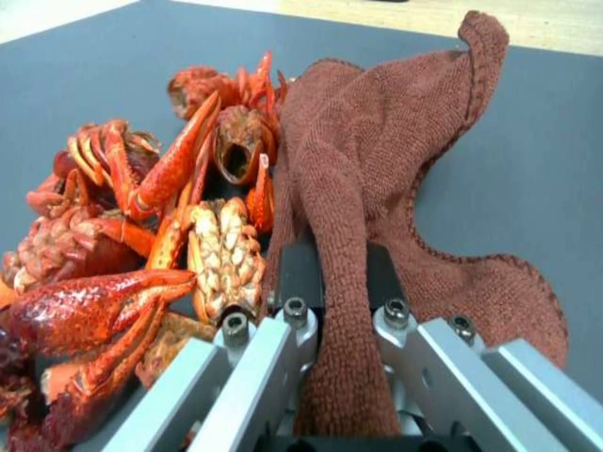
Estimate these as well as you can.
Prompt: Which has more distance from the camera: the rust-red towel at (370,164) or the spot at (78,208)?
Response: The spot at (78,208)

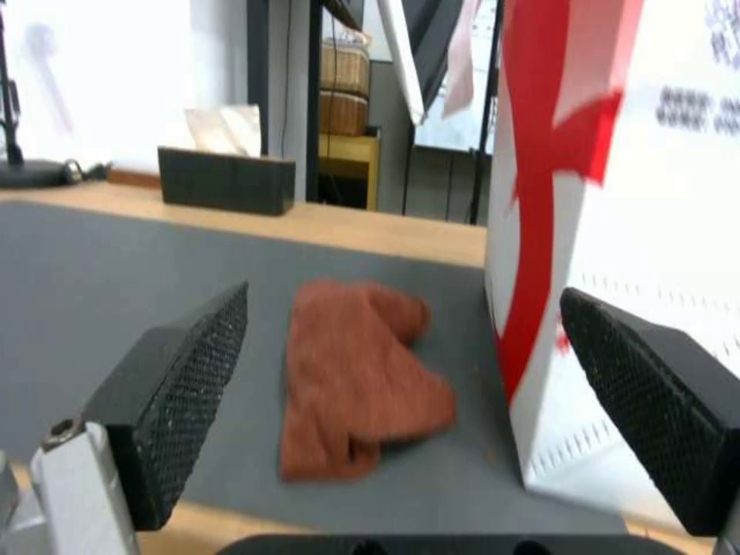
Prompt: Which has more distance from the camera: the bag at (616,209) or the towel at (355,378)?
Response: The towel

